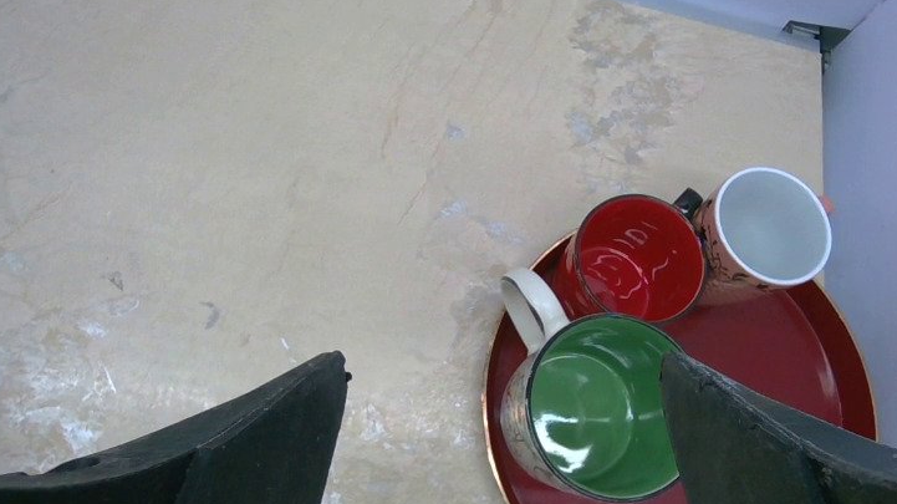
1. What's the sideways direction that gets the gripper clear of the red cup at <636, 256>?
left
2. Which way sideways should the white cup at <770, 229> move so that it sits halfway across the photo horizontally?
left
3. Quick one: in the image, is the red tray at <776, 366> down or up from the red cup at <636, 256>?
down
